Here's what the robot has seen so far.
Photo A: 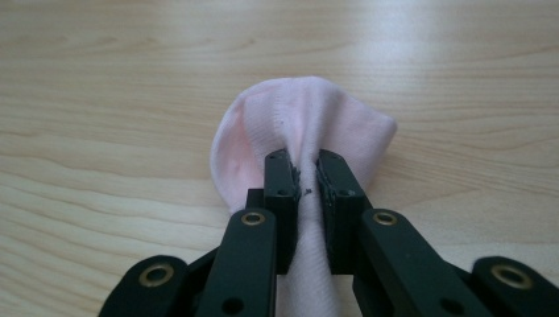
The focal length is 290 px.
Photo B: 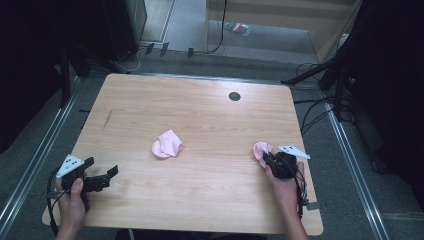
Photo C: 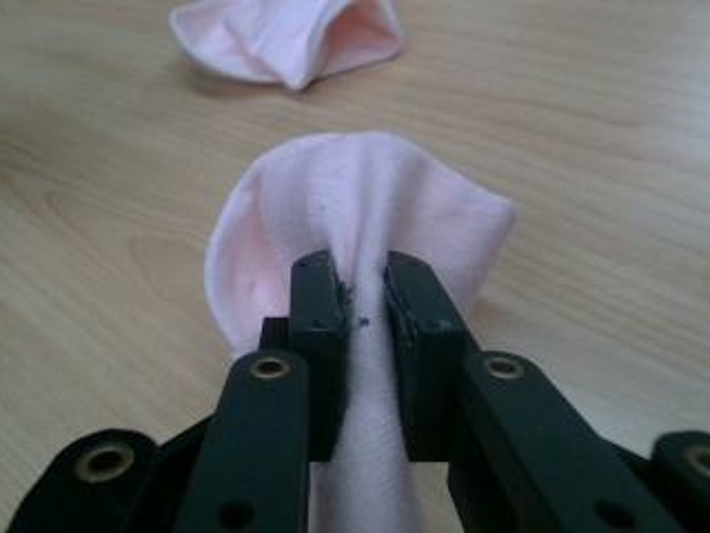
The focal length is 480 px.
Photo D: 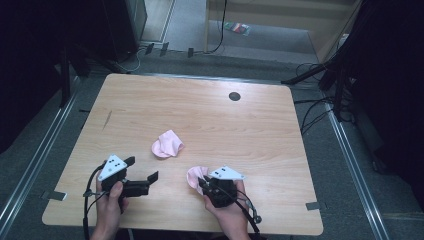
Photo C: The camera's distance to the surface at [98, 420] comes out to 150 millimetres.
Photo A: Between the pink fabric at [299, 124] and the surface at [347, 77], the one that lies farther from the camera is the surface at [347, 77].
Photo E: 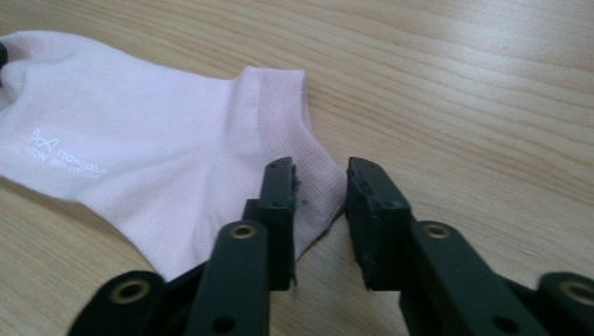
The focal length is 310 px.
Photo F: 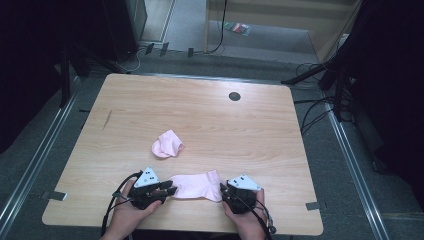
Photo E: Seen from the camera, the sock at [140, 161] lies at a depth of 104 millimetres.
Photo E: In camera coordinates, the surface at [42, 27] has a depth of 176 millimetres.
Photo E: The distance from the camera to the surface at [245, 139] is 106 millimetres.
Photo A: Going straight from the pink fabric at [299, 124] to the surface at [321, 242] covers 40 millimetres.
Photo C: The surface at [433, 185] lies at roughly 106 millimetres from the camera.
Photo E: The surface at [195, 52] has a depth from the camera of 158 millimetres.
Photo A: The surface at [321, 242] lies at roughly 79 millimetres from the camera.
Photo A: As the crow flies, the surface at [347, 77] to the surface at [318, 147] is 87 millimetres.
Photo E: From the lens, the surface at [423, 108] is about 133 millimetres away.
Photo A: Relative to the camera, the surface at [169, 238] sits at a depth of 129 millimetres.
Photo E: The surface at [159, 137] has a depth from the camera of 119 millimetres.
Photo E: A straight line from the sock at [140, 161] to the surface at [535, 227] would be 139 millimetres long.
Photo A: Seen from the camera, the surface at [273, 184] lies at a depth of 80 millimetres.
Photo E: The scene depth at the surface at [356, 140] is 126 millimetres.
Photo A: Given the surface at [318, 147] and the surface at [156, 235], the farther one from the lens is the surface at [156, 235].
